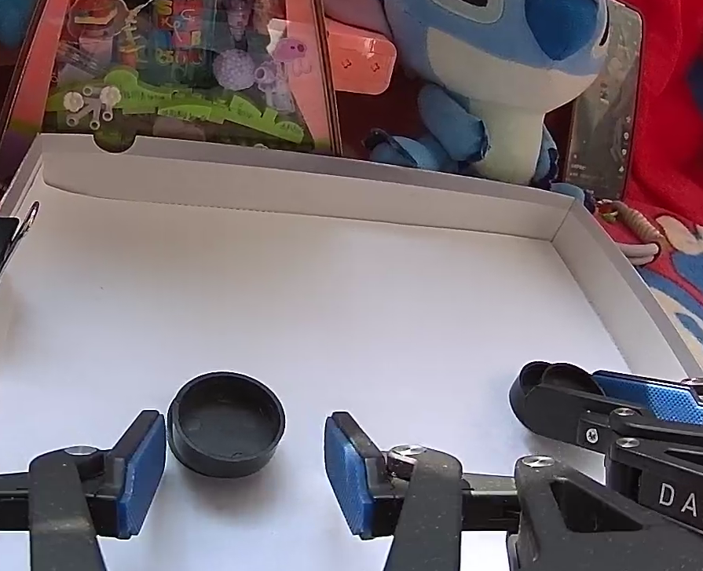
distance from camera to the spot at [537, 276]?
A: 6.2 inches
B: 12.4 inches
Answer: B: 12.4 inches
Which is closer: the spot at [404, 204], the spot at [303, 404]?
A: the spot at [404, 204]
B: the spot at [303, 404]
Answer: B: the spot at [303, 404]
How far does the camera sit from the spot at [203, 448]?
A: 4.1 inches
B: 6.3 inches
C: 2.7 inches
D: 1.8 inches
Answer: B: 6.3 inches
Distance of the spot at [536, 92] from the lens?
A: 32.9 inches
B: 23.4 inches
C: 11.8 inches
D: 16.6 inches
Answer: C: 11.8 inches
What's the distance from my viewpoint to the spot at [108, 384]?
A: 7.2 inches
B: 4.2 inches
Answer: A: 7.2 inches
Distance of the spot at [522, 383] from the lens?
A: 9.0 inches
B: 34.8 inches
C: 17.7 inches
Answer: A: 9.0 inches
